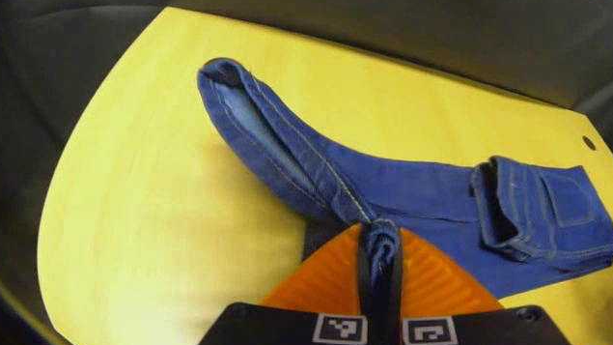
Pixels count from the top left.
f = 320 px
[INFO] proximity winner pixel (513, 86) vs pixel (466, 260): pixel (466, 260)
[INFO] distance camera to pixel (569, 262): 29 centimetres
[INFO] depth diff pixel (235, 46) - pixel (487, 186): 8 centimetres
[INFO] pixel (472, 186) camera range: 34 centimetres
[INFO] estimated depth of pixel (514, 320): 6 centimetres
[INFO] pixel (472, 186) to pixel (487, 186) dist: 2 centimetres
